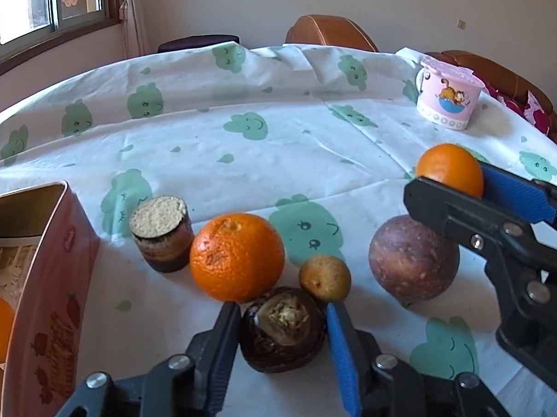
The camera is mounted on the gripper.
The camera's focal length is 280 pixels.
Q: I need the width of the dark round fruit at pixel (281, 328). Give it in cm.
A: About 3.8 cm
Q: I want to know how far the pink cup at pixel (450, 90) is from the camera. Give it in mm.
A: About 295 mm
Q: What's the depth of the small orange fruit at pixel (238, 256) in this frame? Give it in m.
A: About 0.122 m
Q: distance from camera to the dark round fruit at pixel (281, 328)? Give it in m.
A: About 0.109 m
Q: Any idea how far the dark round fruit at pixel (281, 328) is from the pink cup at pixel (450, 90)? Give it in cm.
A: About 37.9 cm
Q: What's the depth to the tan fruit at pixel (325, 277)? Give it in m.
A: About 0.130 m
